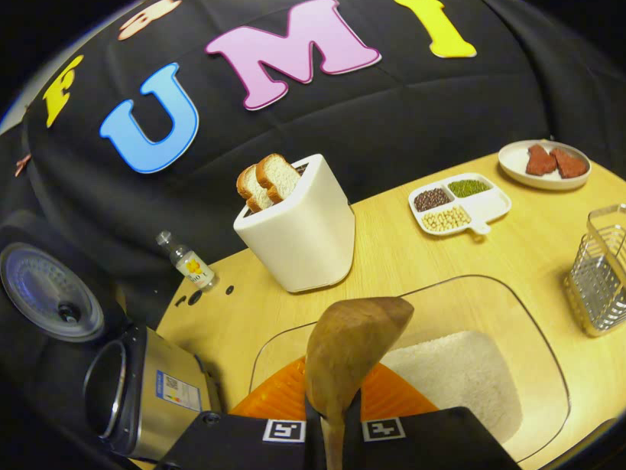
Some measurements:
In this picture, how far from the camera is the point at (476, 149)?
approximately 53.9 centimetres

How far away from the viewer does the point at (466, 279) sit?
approximately 25.3 centimetres

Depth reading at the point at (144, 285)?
approximately 71.2 centimetres

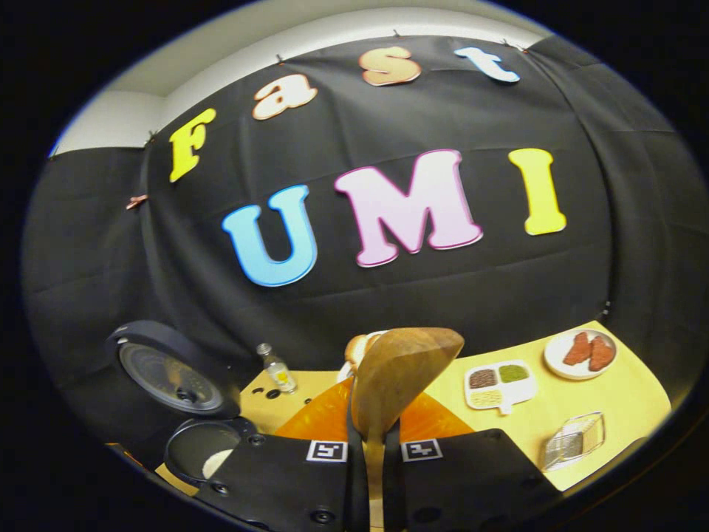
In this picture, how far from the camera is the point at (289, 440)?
approximately 6.1 centimetres

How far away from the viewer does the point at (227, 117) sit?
approximately 63.1 centimetres

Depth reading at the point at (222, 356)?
approximately 77.9 centimetres

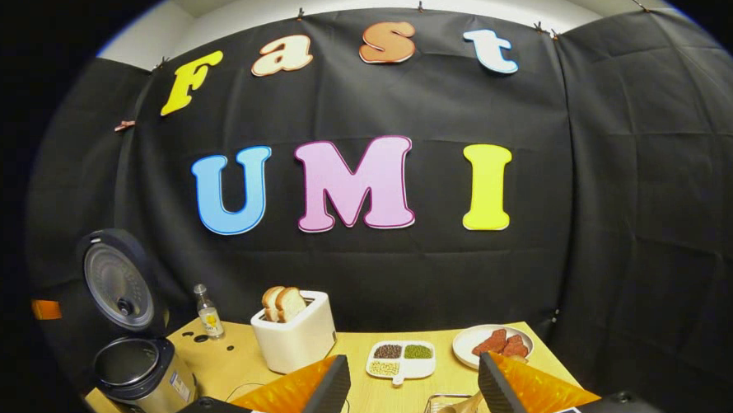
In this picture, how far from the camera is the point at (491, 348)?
approximately 47.2 centimetres

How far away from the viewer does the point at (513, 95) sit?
approximately 79.3 centimetres

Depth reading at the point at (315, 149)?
approximately 80.8 centimetres

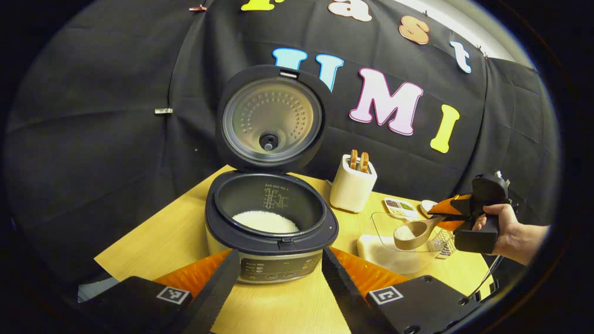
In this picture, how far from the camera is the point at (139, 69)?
approximately 45.1 centimetres

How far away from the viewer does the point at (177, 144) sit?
approximately 80.2 centimetres

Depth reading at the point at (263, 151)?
approximately 40.2 centimetres

